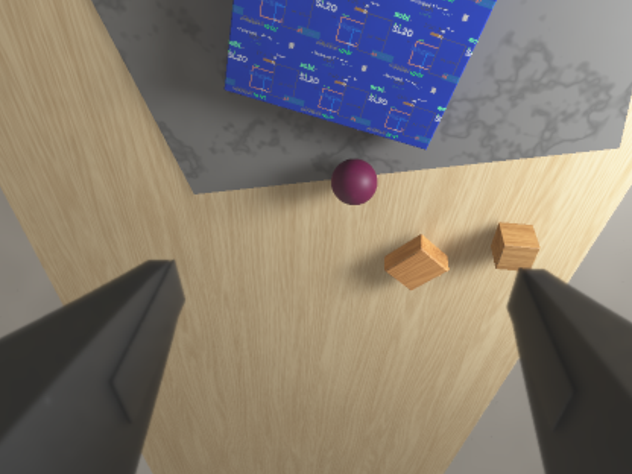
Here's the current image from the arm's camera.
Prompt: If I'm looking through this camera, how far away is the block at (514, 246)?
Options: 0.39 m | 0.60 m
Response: 0.39 m

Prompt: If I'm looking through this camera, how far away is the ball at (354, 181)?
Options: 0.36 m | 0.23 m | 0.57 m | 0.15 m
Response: 0.36 m

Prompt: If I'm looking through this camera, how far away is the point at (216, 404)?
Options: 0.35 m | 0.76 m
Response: 0.76 m

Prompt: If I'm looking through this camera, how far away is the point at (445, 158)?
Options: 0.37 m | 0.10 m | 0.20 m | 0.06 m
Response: 0.37 m

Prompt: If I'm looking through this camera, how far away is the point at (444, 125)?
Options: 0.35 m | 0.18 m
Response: 0.35 m

